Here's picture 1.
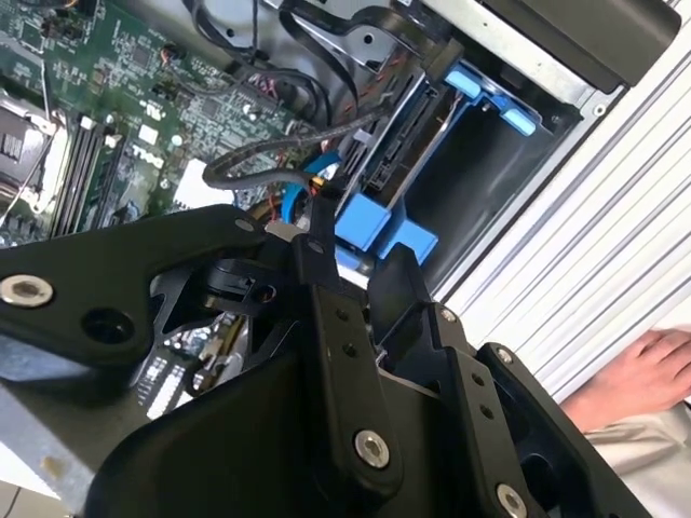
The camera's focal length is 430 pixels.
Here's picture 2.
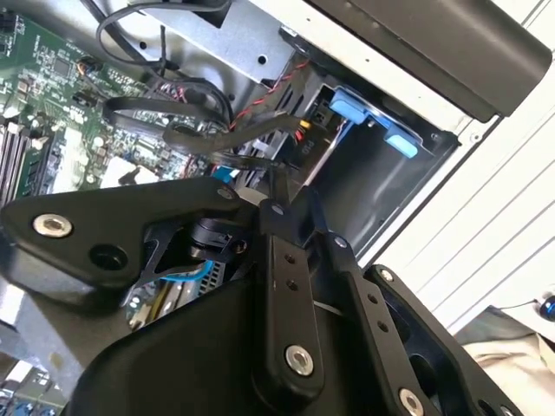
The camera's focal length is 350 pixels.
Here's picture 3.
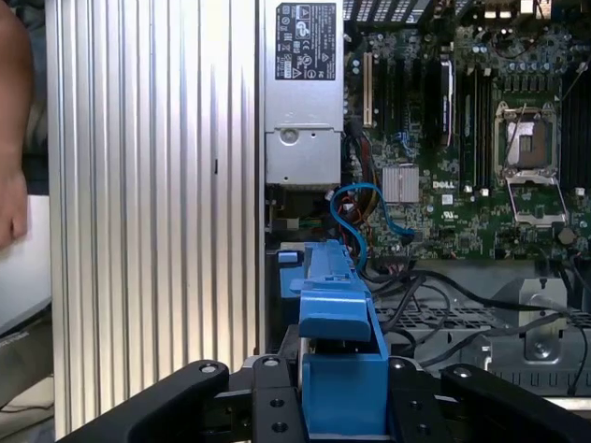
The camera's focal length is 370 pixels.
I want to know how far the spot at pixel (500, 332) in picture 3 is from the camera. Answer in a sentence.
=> I'd say 343 millimeters.
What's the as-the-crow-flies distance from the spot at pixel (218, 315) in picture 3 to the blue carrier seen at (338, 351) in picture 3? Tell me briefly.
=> ~379 millimeters
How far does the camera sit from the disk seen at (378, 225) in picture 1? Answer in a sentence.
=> It's roughly 227 millimeters from the lens.
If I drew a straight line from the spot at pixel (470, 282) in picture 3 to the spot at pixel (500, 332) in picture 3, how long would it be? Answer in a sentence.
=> I'd say 139 millimeters.
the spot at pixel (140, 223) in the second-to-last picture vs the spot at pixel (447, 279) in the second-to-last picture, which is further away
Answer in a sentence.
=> I think the spot at pixel (447, 279) in the second-to-last picture.
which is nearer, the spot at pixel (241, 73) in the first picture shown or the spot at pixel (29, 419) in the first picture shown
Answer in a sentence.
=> The closer one is the spot at pixel (29, 419) in the first picture shown.
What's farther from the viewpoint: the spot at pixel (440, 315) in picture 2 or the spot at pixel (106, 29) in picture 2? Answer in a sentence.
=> The spot at pixel (440, 315) in picture 2 lies farther out.
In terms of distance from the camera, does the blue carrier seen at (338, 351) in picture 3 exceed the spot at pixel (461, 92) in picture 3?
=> no
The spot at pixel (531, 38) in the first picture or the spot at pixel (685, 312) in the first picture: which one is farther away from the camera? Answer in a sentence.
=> I'd go with the spot at pixel (685, 312) in the first picture.
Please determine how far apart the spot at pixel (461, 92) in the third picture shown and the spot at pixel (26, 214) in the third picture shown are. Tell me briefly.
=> Estimated: 637 millimeters.
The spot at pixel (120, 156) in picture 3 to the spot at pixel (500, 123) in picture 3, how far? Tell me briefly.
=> ~477 millimeters
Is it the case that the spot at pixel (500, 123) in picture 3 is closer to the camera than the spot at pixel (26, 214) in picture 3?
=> yes
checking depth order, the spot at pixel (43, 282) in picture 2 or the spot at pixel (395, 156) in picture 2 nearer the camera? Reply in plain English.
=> The spot at pixel (43, 282) in picture 2, by the look of it.
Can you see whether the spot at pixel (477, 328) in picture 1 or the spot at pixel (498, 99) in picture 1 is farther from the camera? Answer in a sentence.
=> The spot at pixel (477, 328) in picture 1 is more distant.
